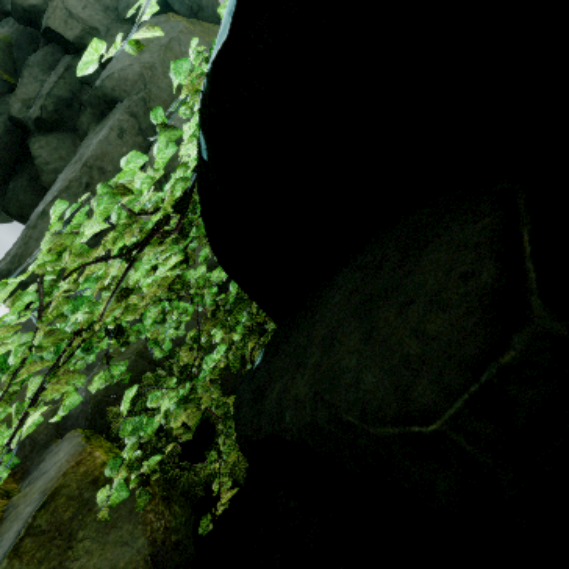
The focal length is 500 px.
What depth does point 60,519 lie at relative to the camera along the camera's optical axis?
4.27 meters

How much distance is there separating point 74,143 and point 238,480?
1088 centimetres

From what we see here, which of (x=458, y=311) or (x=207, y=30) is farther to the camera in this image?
(x=207, y=30)

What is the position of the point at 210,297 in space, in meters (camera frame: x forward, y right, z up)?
(4.74, -0.67, -0.12)

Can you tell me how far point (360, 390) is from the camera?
176cm

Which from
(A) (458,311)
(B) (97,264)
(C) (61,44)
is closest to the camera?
(A) (458,311)

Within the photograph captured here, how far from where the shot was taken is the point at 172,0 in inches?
488

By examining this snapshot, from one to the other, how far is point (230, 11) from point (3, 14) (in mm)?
17688

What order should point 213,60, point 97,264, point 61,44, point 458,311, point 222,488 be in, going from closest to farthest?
point 458,311 < point 213,60 < point 97,264 < point 222,488 < point 61,44

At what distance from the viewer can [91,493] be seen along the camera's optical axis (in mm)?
4504

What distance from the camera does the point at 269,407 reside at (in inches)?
109

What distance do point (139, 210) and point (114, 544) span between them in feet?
9.15

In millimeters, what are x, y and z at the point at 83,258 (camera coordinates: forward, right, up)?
(2651, -1014, 135)

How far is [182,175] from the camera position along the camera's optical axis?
3027 millimetres

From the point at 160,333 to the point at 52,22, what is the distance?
1286cm

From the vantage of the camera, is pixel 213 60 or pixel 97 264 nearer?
pixel 213 60

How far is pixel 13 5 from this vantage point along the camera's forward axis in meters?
14.5

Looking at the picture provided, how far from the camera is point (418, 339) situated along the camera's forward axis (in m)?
1.54

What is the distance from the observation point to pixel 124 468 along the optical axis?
13.4 ft

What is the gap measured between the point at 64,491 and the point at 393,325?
3.87 meters

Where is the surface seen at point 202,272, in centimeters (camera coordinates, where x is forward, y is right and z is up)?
(442, -69, 11)

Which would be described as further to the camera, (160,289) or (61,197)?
(61,197)

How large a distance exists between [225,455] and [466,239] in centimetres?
404
